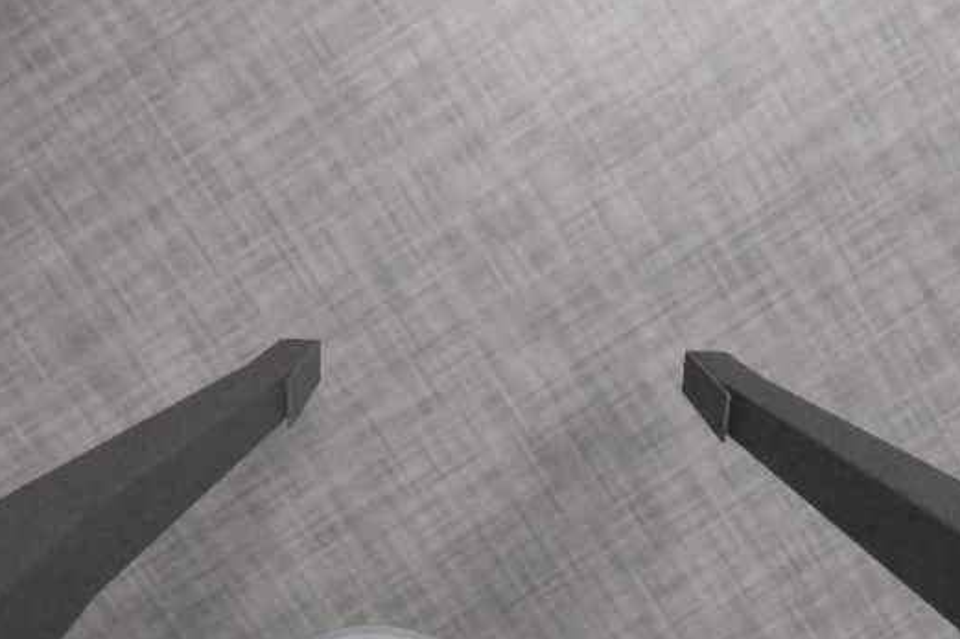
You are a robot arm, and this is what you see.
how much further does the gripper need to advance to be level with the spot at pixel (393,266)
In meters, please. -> ~0.033 meters
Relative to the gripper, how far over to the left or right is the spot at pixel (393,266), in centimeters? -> left by 3.0 centimeters
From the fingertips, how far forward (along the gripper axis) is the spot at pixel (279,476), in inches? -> ~0.9 inches
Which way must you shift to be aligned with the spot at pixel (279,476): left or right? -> left
